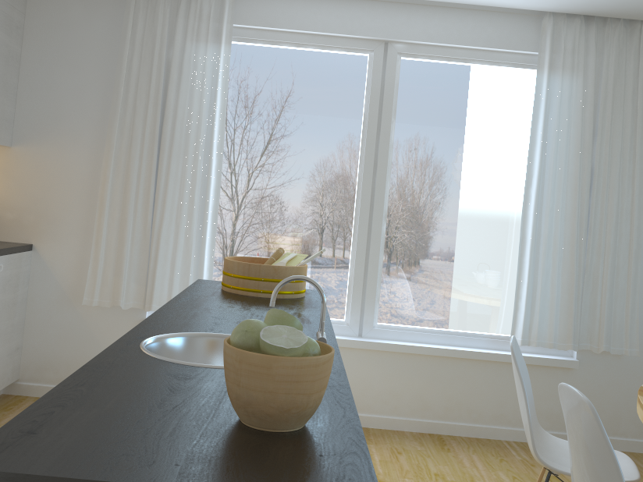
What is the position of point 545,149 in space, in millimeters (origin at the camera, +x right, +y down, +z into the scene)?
(1421, -583, 4391)

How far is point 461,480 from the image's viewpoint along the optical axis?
374 centimetres

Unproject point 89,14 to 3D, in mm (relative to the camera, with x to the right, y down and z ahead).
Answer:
(-1481, -1443, 4263)

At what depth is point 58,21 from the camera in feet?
14.0

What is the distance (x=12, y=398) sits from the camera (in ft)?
14.1

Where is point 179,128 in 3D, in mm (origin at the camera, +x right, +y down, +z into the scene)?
(-887, -701, 4235)

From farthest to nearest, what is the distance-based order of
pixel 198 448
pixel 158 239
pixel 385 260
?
pixel 385 260 > pixel 158 239 > pixel 198 448

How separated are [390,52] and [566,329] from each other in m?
2.05

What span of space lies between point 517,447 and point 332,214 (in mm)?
1826

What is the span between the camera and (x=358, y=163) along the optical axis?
447cm

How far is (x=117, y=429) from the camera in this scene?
3.84ft

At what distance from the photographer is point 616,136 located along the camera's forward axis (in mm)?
4358

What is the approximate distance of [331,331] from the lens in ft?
7.49

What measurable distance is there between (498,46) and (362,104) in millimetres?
936

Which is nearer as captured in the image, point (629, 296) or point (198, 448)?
point (198, 448)

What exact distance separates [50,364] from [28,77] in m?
1.82

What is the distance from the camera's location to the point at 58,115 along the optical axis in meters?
4.29

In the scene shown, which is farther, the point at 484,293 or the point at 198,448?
the point at 484,293

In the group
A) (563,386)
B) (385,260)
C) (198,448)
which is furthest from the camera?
(385,260)

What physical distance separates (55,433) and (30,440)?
0.15ft

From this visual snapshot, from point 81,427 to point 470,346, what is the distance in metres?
3.64

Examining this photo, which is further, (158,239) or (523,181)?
(523,181)

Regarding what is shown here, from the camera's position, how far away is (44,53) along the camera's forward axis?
168 inches
